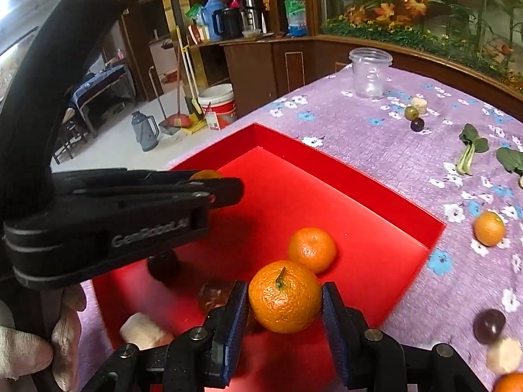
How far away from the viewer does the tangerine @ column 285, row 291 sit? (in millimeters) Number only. 103
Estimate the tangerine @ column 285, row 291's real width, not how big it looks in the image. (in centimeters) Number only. 3.3
